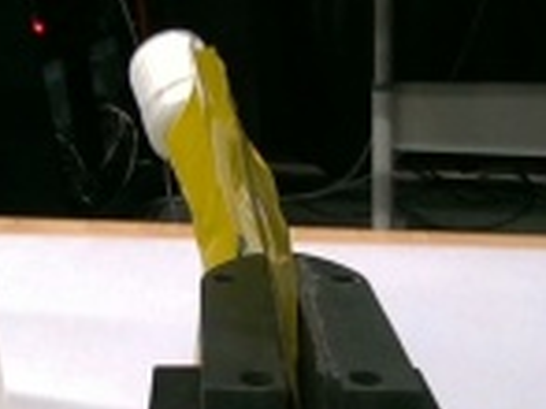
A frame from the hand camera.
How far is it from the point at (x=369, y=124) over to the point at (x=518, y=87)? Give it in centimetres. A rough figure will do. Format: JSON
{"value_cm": 47}

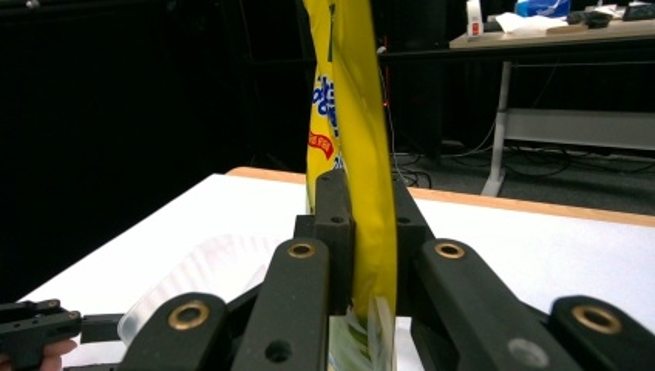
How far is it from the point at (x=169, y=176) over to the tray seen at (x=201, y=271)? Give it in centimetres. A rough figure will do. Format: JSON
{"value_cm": 107}

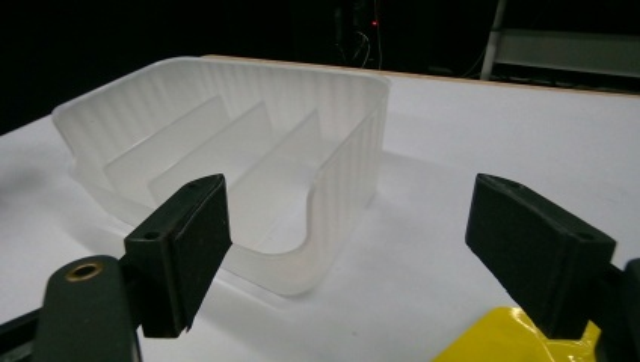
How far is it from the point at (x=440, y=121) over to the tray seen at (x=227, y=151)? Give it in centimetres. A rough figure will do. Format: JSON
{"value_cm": 22}

